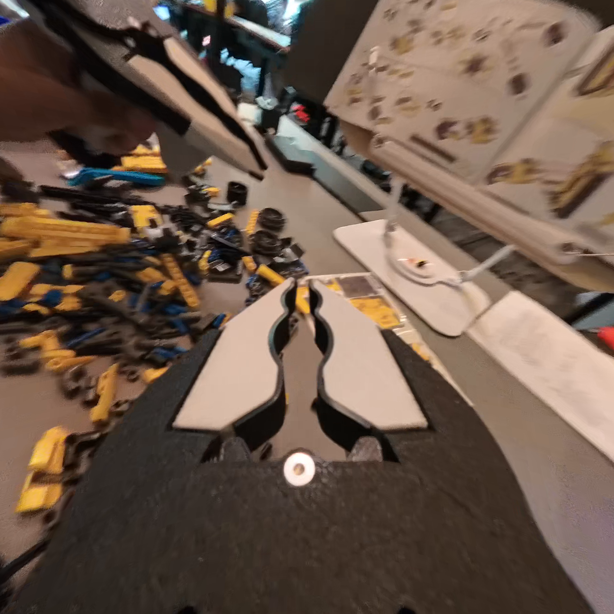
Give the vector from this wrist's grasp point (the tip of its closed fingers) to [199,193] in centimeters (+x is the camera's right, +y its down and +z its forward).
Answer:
(-13.6, -12.9, 17.3)

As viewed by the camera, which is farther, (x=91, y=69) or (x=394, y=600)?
(x=91, y=69)

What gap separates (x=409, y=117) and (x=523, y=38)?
92 millimetres

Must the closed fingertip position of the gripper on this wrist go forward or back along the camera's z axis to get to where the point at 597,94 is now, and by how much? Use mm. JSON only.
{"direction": "forward", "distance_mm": 36}

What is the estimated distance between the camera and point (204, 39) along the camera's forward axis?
344.4cm

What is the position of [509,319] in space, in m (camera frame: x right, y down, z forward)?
(0.300, 0.019, 0.383)

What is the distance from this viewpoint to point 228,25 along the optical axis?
8.137 feet

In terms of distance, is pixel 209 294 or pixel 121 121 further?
pixel 209 294

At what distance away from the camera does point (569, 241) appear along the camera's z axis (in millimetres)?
207

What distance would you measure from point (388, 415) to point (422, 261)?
1.187ft

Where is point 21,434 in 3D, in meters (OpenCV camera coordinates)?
(-0.157, 0.070, 0.141)

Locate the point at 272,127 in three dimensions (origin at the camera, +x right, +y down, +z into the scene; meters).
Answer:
(-0.080, -0.419, 0.600)

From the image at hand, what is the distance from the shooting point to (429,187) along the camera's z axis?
255mm

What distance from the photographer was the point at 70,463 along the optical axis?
0.446 feet

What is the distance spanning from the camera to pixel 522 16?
20.5 cm

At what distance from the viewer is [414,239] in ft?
1.498

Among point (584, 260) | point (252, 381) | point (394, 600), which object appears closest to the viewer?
point (394, 600)

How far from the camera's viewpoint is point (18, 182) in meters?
0.259

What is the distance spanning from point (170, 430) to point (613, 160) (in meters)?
0.321

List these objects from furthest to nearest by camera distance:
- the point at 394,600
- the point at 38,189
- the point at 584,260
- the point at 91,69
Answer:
the point at 38,189, the point at 584,260, the point at 91,69, the point at 394,600

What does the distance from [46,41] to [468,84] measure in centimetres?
30.4

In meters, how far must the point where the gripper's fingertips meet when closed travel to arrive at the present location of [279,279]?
0.126

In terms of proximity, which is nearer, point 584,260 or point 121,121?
point 121,121

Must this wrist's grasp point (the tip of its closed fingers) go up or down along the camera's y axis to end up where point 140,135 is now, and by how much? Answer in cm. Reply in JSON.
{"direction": "up", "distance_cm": 11.5}

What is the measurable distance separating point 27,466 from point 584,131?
42.0cm

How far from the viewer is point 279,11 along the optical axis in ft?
9.496

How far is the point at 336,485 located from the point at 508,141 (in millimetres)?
295
